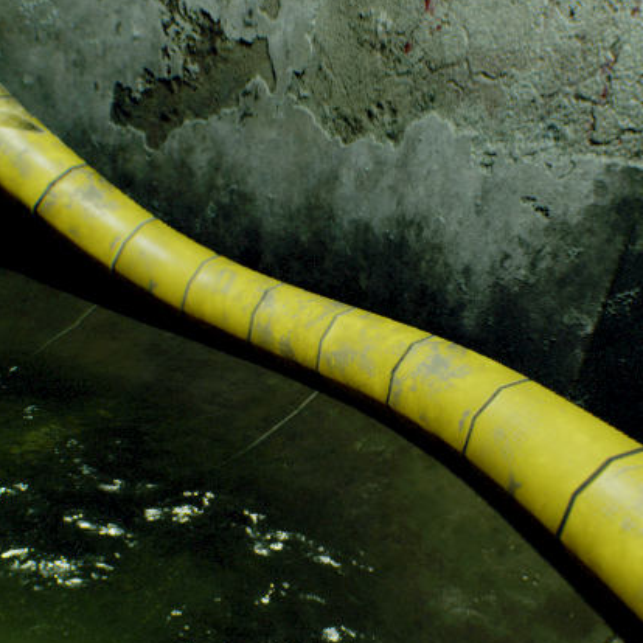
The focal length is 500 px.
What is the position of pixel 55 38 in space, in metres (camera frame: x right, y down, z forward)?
(-1.58, -1.69, 3.24)

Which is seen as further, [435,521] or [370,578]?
[435,521]

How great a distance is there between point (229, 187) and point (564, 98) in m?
1.93

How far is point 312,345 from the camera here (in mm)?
2430

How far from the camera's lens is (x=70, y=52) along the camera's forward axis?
10.7 ft

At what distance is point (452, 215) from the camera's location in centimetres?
229

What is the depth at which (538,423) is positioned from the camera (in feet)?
5.18

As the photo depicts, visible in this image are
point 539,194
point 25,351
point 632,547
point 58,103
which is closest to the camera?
point 632,547

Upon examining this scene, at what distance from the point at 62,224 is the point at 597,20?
2621 millimetres

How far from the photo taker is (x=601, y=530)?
1265 millimetres

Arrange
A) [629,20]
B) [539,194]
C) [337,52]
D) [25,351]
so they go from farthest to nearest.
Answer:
[25,351] → [337,52] → [539,194] → [629,20]

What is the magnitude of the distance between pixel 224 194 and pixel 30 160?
3.26ft

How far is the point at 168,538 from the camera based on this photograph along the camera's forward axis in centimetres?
181

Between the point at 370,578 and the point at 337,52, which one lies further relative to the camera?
the point at 337,52

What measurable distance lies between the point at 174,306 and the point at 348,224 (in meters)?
1.07

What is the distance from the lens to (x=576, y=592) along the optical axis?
1.43 m

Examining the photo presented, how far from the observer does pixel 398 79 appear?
2.44 m

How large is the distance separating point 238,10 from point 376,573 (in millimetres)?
2887

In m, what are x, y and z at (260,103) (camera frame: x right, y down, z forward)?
(-0.33, -1.21, 2.92)

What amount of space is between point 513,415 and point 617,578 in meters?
0.58

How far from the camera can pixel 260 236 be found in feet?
10.2

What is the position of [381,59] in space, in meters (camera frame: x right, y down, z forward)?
(0.30, -1.25, 2.47)
